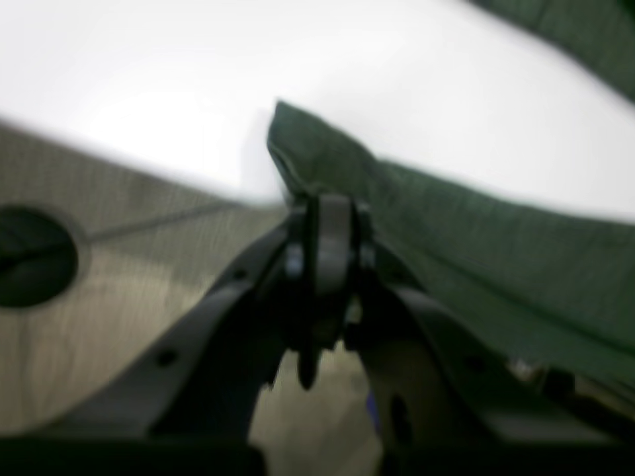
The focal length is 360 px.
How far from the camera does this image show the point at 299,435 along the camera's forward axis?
3.513ft

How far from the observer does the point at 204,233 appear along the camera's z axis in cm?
91.0

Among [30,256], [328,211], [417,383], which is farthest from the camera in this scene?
[30,256]

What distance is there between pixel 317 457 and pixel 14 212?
1.03 metres

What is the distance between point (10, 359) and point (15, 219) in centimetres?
35.5

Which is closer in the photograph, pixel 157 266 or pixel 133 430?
pixel 133 430

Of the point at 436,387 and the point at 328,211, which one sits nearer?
the point at 436,387

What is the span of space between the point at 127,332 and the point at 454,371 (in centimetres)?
102.6

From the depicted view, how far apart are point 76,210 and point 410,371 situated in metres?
0.95

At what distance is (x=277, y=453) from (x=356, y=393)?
11.51 inches

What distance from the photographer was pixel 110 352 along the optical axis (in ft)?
3.04

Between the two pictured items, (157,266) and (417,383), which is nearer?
(417,383)

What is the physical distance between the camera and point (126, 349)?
93.4 cm

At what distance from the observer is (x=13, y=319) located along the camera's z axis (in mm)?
859

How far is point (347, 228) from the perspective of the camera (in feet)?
0.32

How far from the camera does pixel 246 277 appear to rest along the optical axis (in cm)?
8.7

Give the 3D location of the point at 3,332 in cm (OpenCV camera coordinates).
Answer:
(-74.2, 22.5, 86.0)

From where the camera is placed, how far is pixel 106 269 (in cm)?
88.0

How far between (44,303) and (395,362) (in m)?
1.02

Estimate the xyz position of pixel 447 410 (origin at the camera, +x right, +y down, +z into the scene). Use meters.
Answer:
(0.022, 0.029, 0.060)

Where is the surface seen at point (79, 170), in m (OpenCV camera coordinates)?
(-0.530, -0.150, 0.814)

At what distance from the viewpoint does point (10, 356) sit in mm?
874

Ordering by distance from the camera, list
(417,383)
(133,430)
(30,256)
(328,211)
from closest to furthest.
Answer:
(133,430) < (417,383) < (328,211) < (30,256)
